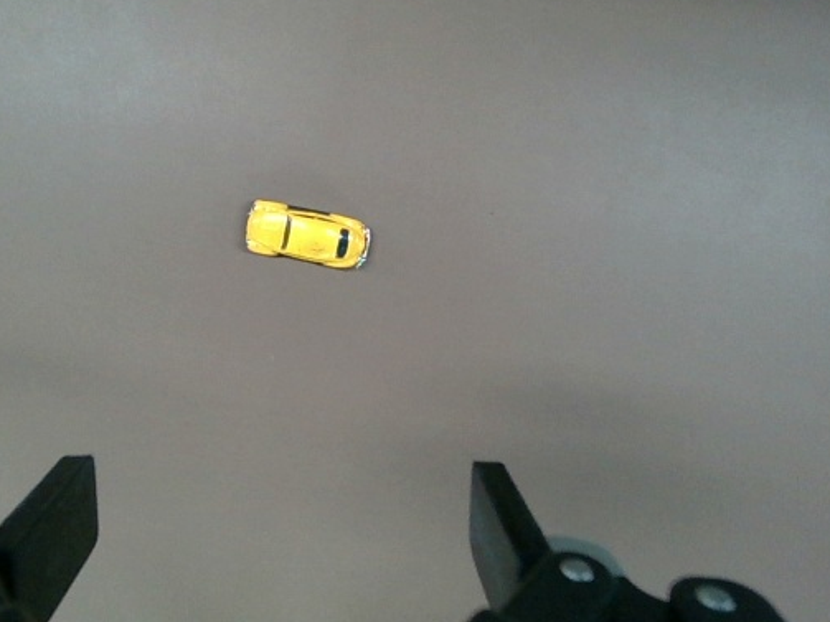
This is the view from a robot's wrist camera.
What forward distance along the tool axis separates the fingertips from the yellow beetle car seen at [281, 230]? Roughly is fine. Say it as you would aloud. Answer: fifteen inches
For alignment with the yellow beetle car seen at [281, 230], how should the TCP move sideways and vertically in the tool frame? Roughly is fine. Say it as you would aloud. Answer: one inch left; one inch up
